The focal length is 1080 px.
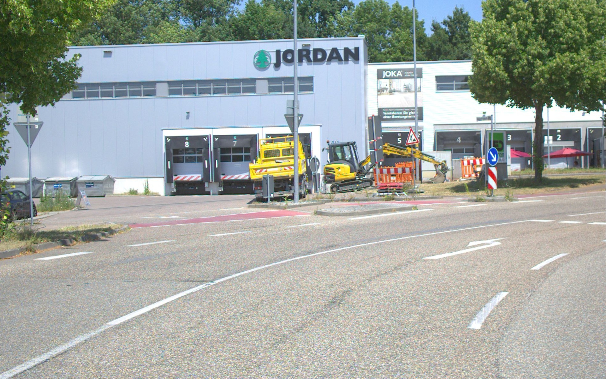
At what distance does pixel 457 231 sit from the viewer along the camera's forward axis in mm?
23306

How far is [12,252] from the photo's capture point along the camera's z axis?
17510 millimetres

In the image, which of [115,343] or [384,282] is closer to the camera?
[115,343]

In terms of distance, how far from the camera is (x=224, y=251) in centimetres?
1855

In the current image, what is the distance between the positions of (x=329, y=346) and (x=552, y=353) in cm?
182

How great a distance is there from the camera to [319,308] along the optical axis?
11437 mm

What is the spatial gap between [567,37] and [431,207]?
54.4ft

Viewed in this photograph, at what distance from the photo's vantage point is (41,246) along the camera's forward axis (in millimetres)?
18512

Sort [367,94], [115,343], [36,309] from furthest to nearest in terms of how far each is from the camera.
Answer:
[367,94] > [36,309] > [115,343]

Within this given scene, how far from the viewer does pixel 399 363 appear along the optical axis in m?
8.27

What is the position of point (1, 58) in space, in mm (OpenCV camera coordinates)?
(-5412, -2281, 19522)

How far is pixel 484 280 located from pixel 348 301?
277 cm

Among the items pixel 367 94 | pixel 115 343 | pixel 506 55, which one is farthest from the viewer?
pixel 367 94

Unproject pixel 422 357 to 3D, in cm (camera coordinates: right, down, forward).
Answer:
(96, 134, 853)

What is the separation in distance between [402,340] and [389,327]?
91 cm

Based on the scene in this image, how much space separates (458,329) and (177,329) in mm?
2596

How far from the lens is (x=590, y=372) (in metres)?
7.96

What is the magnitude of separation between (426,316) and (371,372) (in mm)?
3036

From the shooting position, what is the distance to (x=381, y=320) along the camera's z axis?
415 inches

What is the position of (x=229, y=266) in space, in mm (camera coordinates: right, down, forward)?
(-1059, 1196, 16090)

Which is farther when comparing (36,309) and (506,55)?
(506,55)

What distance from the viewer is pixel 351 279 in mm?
14272
